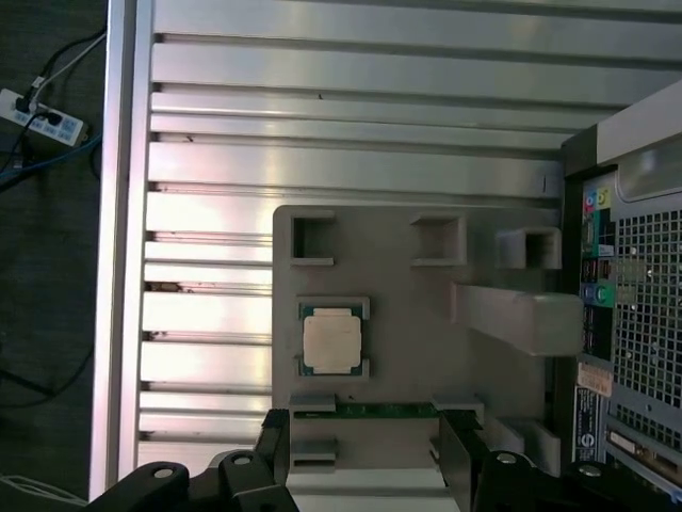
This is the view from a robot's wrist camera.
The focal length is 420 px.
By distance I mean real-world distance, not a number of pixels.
Q1. For the log: distance between the spot at pixel <183, 243> and the spot at pixel <492, 106>?
A1. 27 cm

Q2. Could you check which is nearer to the camera, the spot at pixel <492, 106> or the spot at pixel <55, 300>?
A2. the spot at pixel <492, 106>

Q3. Could you figure out which of the spot at pixel <163, 479> and the spot at pixel <98, 486> is farther away?
A3. the spot at pixel <98, 486>

Q4. How far back from the lens is the spot at pixel <183, 243>?
A4. 34 cm

Q5. Is the spot at pixel <454, 492> set back farther from the camera than the spot at pixel <107, 358>?
A5. no

Q6. Estimate the distance that separates the spot at pixel <55, 300> and the spot at pixel <98, 486>.
A6. 99 cm

